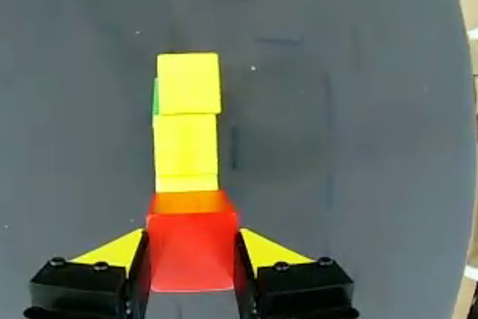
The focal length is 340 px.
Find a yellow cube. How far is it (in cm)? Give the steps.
Position in the image: (188, 75)
Edges: (158, 83), (219, 83)
Size in pixels = 219 - 158 = 61 px
Actual size ~ 3.1 cm
Distance = focal length * actual size / size in pixels = 340 * 3.1 / 61 = 17.3 cm
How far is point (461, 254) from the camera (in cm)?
27.9
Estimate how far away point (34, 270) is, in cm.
22.9
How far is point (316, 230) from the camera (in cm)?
26.0
